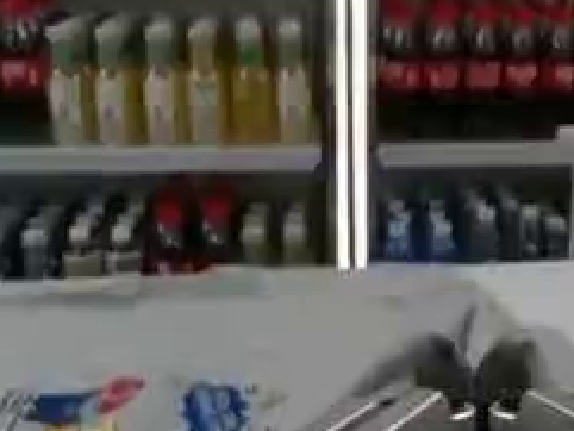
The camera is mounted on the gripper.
Next: point <105, 189> or point <501, 213>, which is closer to the camera?
A: point <105, 189>
B: point <501, 213>
Answer: B
Please estimate how far point <501, 213> lies from point <256, 320>.
A: 0.97 metres
B: 1.43 metres
Answer: A
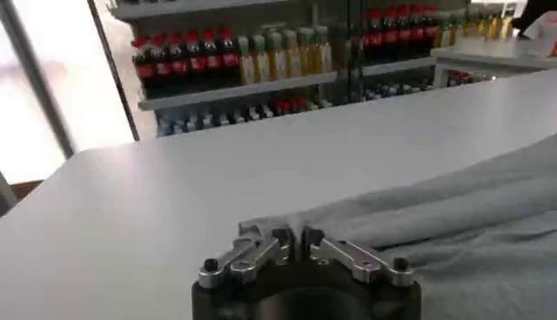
Next: point <73, 41> or point <148, 21>, which is closer to the camera?
A: point <148, 21>
B: point <73, 41>
Answer: A
Please estimate how far point <73, 41> lies from point <148, 21>.
A: 0.10 metres
B: 0.58 metres
C: 0.18 metres
D: 0.33 metres
Answer: B
